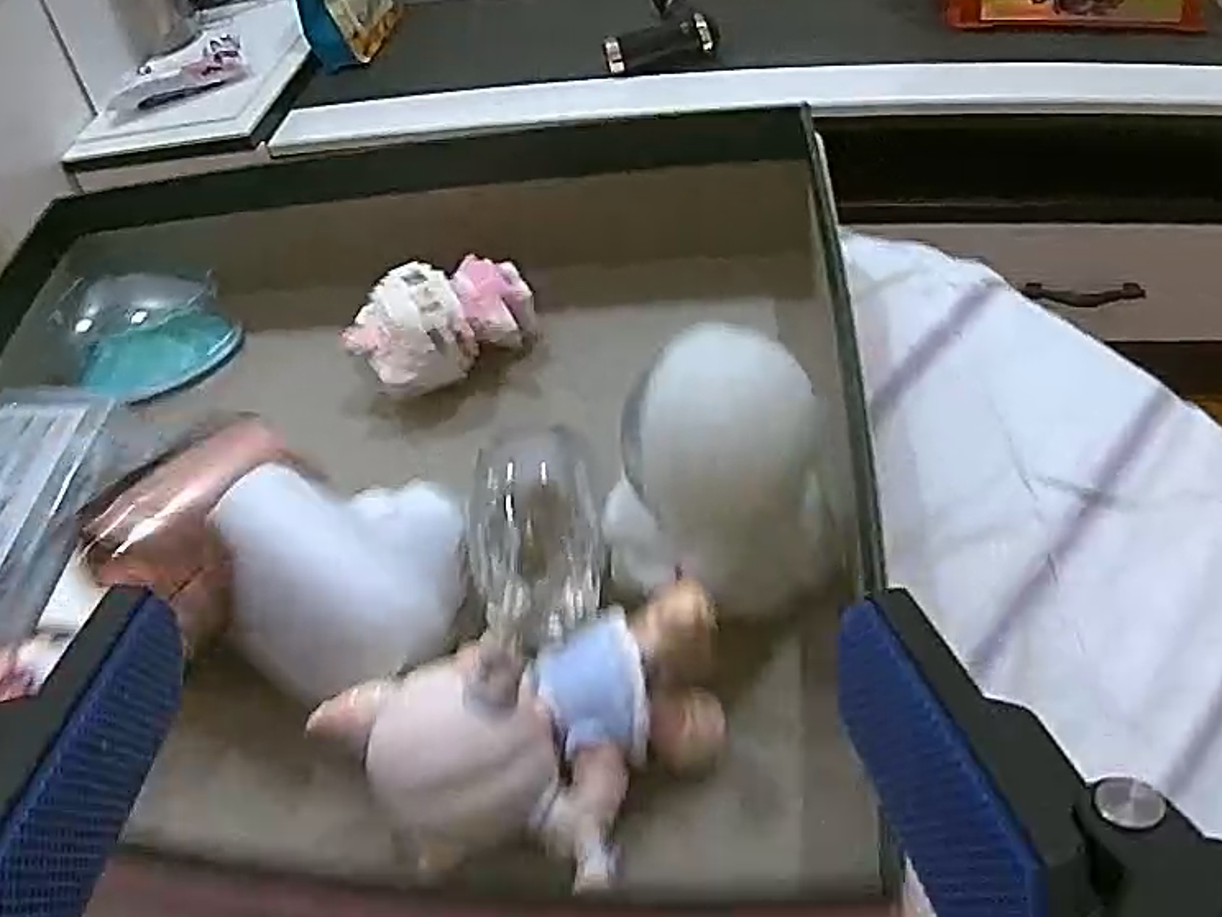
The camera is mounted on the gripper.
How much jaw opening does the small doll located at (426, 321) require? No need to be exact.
The small doll located at (426, 321): about 0.06 metres.
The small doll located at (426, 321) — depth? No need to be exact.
0.31 metres from the camera.
